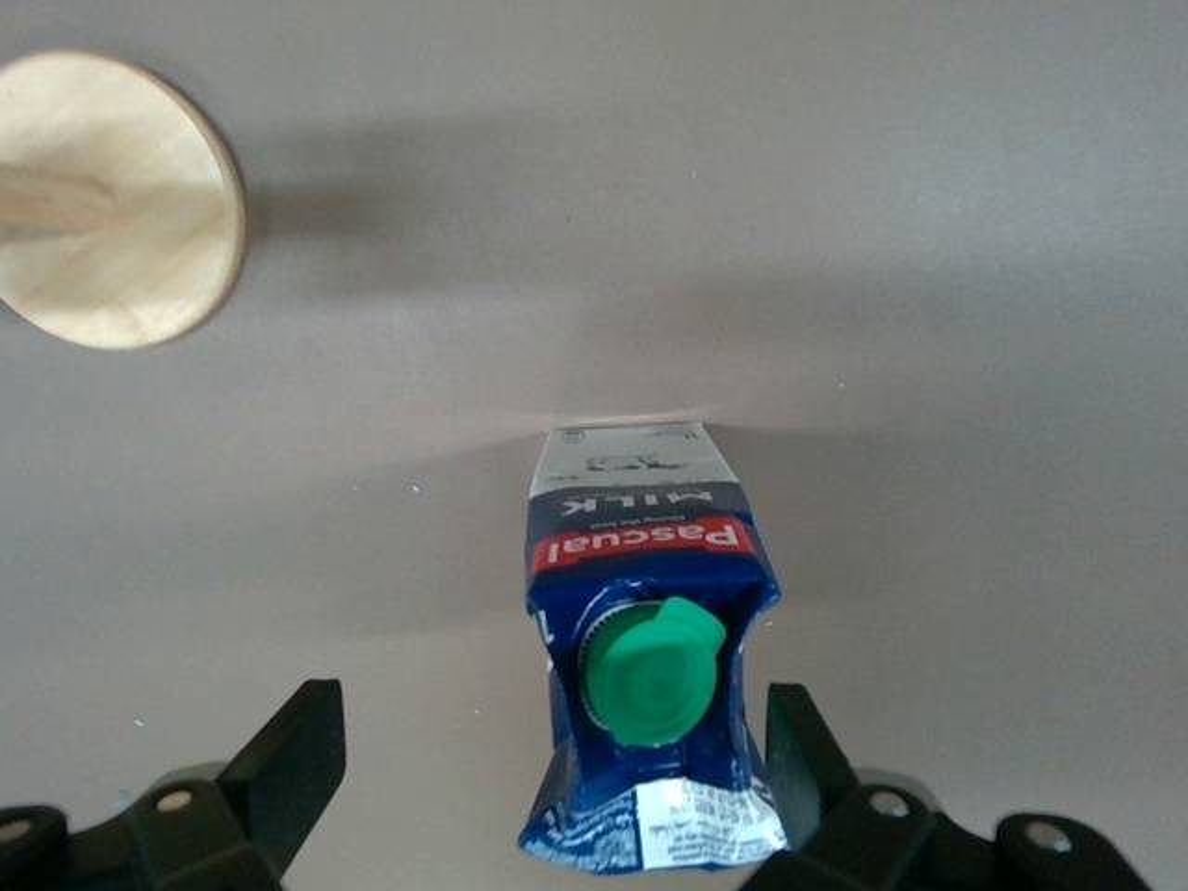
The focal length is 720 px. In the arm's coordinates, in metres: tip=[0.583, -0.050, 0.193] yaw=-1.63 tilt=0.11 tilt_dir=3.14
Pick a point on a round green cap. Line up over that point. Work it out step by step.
Round green cap: at (648, 674)
Spot straight below the gripper: (556, 710)
Error right in the picture ≈ 0.021 m
Error up in the picture ≈ 0.011 m
Picture right, in the arm's axes = (cos(yaw), sin(yaw)) = (cos(-1.63), sin(-1.63)) = (-0.059, -0.998)
Picture up, in the arm's axes = (-sin(yaw), cos(yaw)) = (0.998, -0.059)
Move = error right × picture right + error up × picture up = 0.021 × (-0.059, -0.998) + 0.011 × (0.998, -0.059) = (0.010, -0.022) m
New position = tip + move = (0.583, -0.050) + (0.010, -0.022) = (0.593, -0.072) m
Distance to move = √(0.010² + (-0.022)²) = 0.024 m
Lined up already (within 0.02 m)? 0.024 ≥ 0.02, so no
